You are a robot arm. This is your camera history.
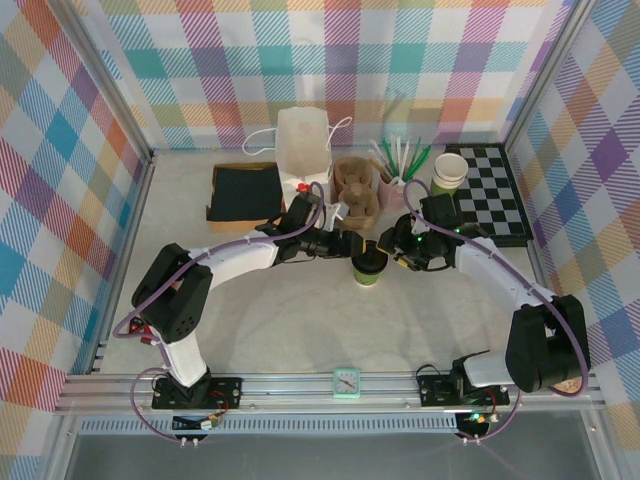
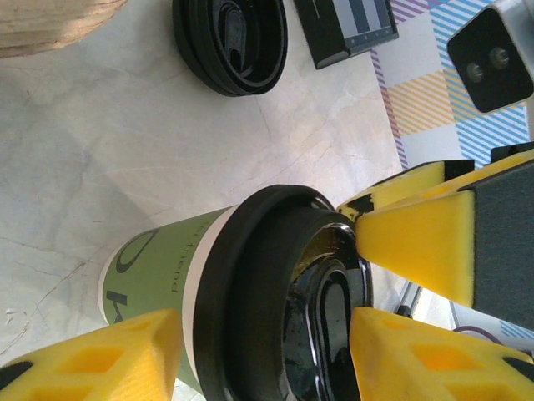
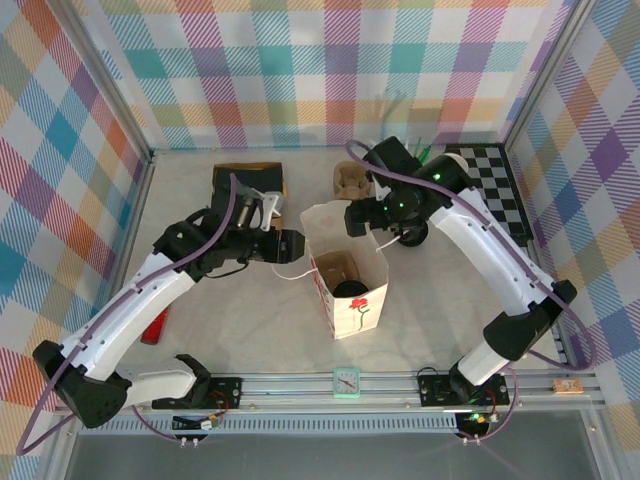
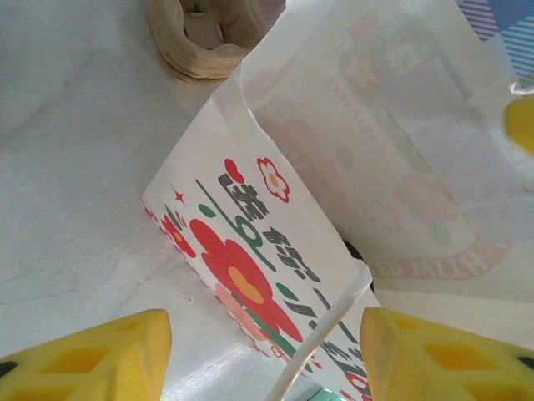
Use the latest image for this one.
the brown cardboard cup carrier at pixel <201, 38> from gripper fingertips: 32.4 centimeters
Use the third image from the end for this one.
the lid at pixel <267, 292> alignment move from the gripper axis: 0.1 centimeters right and 1.2 centimeters up
